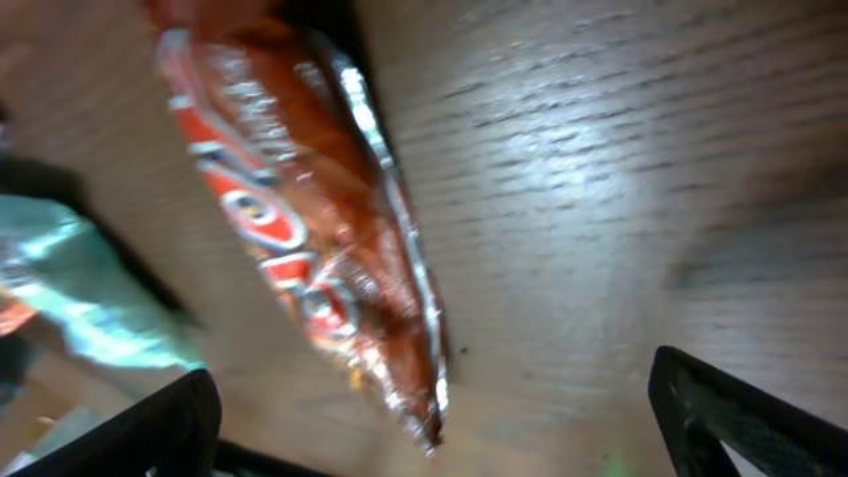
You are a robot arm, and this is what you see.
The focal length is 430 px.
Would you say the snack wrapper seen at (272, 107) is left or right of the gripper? left
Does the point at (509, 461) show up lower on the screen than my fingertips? yes
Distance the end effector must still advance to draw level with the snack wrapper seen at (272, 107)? about 9 mm
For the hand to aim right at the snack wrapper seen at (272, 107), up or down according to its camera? up
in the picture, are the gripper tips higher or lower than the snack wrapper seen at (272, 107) lower
